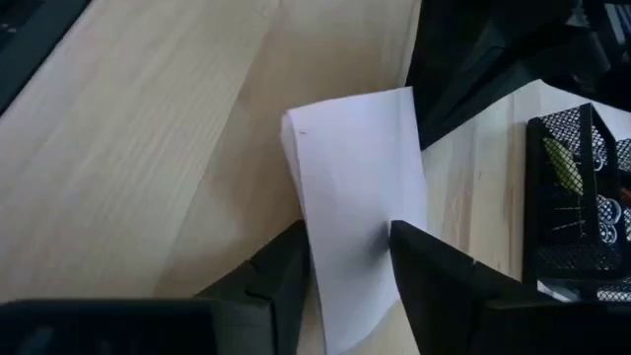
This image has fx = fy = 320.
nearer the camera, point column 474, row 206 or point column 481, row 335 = point column 481, row 335
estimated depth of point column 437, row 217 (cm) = 13.5
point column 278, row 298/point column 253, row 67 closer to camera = point column 278, row 298
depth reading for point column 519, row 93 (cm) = 21.2
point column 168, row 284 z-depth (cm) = 7.5
